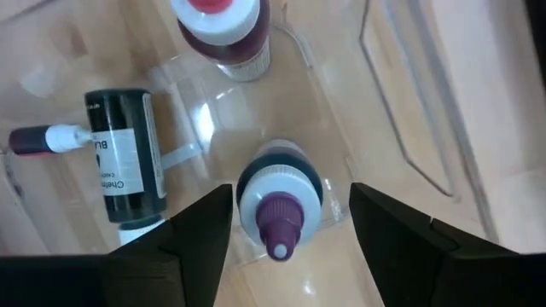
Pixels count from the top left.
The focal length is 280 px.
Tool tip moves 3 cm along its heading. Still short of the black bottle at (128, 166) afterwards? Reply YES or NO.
YES
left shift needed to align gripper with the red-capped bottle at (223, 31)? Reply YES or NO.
YES
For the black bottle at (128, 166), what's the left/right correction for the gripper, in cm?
left by 9.2 cm
